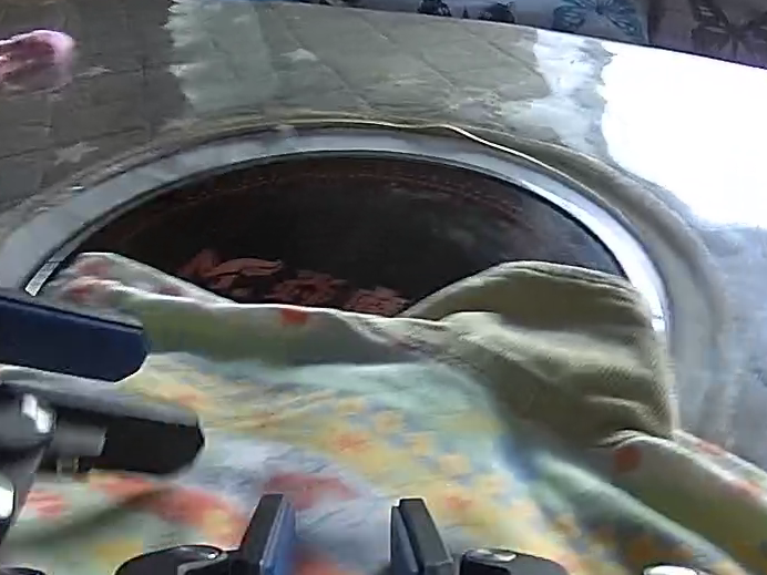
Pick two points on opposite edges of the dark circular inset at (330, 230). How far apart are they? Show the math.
True span ≈ 21.3 cm
Endpoints: (112, 217), (607, 248)
Apparent span = √((607 - 112)² + (248 - 217)²) = 496 px
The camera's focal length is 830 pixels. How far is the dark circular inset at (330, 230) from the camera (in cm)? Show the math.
Depth = focal length · true span / apparent span = 830 · 21.3 / 496 = 35.6 cm
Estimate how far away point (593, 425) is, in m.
0.207
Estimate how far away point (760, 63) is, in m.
1.410
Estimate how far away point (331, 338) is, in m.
0.234
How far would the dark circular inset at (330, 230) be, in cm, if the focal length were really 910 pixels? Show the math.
Depth = focal length · true span / apparent span = 910 · 21.3 / 496 = 39.1 cm
